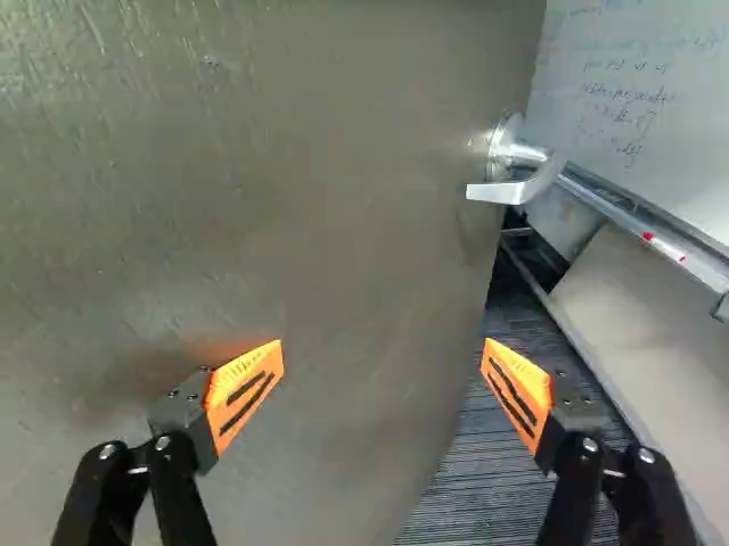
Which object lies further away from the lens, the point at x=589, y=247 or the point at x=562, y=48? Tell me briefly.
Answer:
Farther: the point at x=589, y=247
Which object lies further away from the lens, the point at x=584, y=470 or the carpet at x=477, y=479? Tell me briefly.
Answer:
Farther: the carpet at x=477, y=479
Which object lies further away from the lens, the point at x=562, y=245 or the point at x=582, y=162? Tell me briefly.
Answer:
Farther: the point at x=562, y=245
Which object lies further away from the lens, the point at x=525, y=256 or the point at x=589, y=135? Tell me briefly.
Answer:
Farther: the point at x=525, y=256
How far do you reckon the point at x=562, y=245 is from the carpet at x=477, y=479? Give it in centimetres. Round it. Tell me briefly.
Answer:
Roughly 133 cm.
